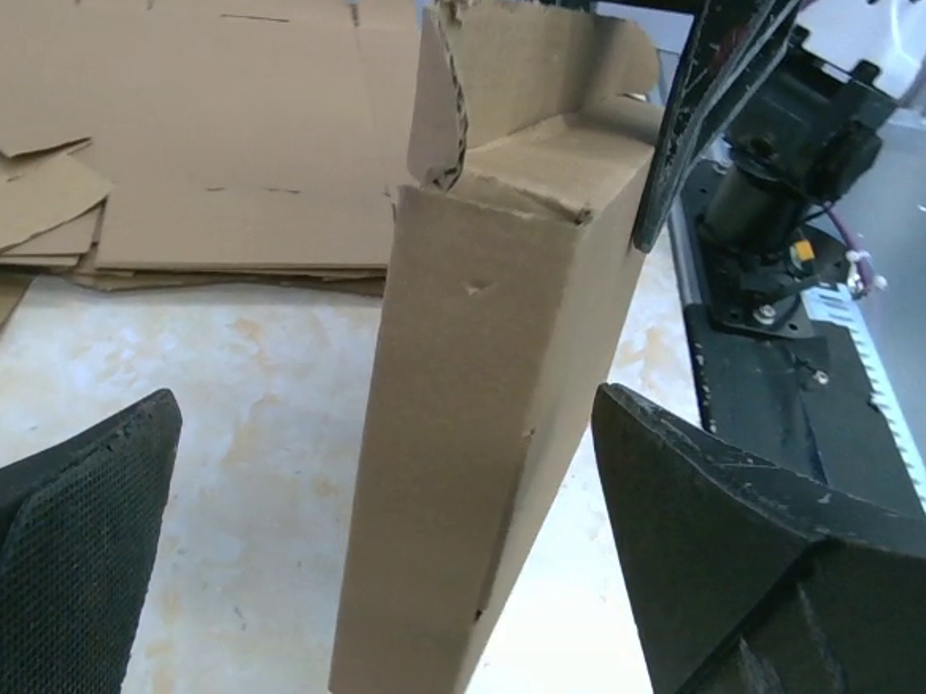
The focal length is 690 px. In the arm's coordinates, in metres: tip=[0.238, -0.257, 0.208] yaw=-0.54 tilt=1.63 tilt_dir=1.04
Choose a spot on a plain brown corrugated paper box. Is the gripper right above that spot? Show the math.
Plain brown corrugated paper box: at (515, 261)
Spot straight below the gripper: (389, 401)
Error right in the image ≈ 0.017 m
Error up in the image ≈ -0.005 m (measured parallel to the ground, though from here the point appears above the landing spot)
Image right, in the arm's axes = (cos(yaw), sin(yaw)) = (cos(-0.54), sin(-0.54)) = (0.858, -0.514)
Image up, in the arm's axes = (-sin(yaw), cos(yaw)) = (0.514, 0.858)
Move = error right * image right + error up * image up = 0.017 * (0.858, -0.514) + (-0.005) * (0.514, 0.858) = (0.012, -0.013) m
Target = tip + move = (0.238, -0.257) + (0.012, -0.013) = (0.250, -0.270) m
Length of the move = sqrt(0.012^2 + (-0.013)^2) = 0.018 m
Lined up (within 0.02 m)? 0.018 < 0.02, so yes
